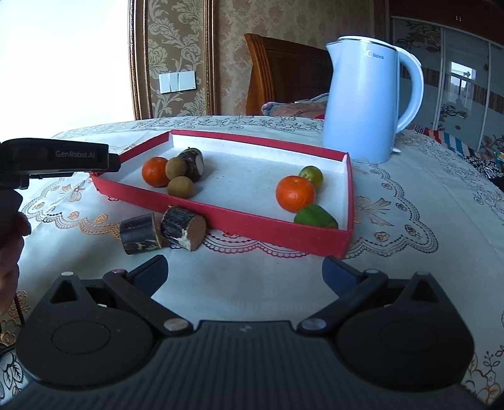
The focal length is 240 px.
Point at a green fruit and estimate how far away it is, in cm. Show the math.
Pixel: (314, 215)
Edges: (297, 212), (334, 217)
Size in the image = √((334 - 297)² + (217 - 212)²) = 37 px
Actual size ≈ 3.4 cm
Depth = focal length · actual size / size in the image = 240 · 3.4 / 37 = 22.1 cm
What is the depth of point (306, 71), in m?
1.351
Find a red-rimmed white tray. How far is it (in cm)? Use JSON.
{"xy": [235, 198], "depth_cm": 27.8}
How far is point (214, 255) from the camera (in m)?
0.204
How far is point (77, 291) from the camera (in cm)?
6.1
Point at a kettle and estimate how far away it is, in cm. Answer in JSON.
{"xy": [363, 124], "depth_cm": 36.8}
